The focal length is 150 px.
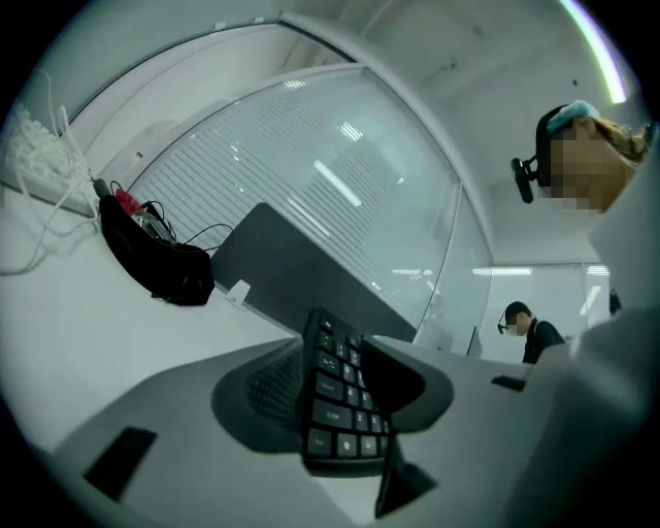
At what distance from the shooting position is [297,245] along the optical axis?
0.41 metres

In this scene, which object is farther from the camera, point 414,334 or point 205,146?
point 414,334

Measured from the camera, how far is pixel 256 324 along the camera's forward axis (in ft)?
1.03

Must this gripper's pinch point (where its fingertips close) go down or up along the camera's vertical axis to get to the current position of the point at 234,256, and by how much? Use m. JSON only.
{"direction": "up", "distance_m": 0.072}

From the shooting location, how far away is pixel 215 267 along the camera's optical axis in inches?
12.83

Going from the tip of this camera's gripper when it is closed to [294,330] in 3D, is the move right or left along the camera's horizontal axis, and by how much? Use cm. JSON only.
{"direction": "left", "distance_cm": 11.1}

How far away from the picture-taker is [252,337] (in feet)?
0.80

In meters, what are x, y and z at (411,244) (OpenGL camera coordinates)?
(0.379, 0.090, -0.685)

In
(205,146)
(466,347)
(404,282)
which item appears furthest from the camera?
(466,347)

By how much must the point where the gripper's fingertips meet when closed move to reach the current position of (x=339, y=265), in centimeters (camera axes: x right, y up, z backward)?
(1.7, 4.8, -35.8)

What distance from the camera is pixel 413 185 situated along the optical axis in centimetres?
73.6

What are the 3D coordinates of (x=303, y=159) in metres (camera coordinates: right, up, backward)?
(-0.092, 0.349, -0.458)

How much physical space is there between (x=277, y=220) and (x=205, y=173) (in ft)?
0.83

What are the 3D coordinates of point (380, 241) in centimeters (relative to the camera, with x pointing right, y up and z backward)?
(18.8, 8.6, -58.7)

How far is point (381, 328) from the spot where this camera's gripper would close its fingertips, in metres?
0.50

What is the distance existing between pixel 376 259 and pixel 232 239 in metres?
0.48

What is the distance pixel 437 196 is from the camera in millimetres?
866

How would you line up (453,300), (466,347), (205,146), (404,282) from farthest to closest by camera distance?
(466,347) → (453,300) → (404,282) → (205,146)

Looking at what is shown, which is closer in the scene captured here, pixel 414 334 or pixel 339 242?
pixel 339 242

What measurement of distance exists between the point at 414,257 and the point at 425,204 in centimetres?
35.0

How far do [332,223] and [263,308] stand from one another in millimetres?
328

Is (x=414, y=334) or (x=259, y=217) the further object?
(x=414, y=334)

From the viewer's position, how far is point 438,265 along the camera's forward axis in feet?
2.61

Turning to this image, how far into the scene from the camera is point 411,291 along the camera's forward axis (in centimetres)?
66.9

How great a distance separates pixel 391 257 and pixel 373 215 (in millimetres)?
185

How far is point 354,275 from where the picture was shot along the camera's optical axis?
19.29 inches

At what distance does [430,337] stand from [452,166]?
1.35 m
